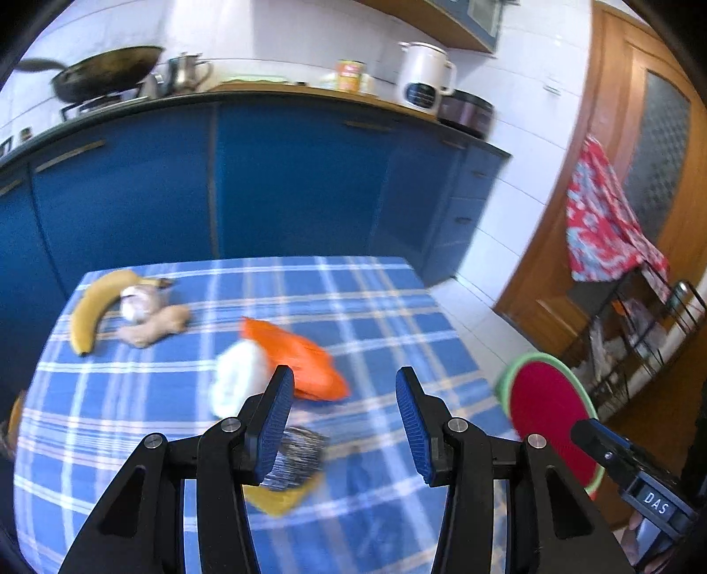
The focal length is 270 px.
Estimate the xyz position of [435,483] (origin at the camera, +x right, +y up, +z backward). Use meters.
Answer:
(0.025, -0.051, -0.062)

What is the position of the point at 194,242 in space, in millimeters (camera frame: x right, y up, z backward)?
(-322, 125, -499)

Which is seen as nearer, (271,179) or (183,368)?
(183,368)

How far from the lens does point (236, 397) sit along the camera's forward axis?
6.87 inches

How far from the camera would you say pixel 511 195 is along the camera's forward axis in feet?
3.522

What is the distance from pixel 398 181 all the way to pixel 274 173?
1.290 feet

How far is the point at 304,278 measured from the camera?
36.6 centimetres

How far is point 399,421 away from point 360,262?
26.1 cm

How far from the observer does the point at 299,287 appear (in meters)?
0.349

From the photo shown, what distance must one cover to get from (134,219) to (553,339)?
1.642 metres

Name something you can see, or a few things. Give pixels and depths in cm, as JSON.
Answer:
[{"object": "checked tablecloth", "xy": [379, 309], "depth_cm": 34.5}, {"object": "yellow sponge", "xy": [278, 496], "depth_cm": 15.2}]

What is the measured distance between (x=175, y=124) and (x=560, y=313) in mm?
1552

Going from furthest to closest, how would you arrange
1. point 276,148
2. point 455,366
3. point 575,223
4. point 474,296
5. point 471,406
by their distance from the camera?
1. point 474,296
2. point 575,223
3. point 276,148
4. point 455,366
5. point 471,406

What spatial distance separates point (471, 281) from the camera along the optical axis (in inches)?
55.82

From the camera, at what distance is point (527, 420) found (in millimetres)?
404

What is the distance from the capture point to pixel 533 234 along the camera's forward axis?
40.82 inches

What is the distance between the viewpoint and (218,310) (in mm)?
292

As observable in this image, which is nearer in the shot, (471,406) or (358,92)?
(471,406)
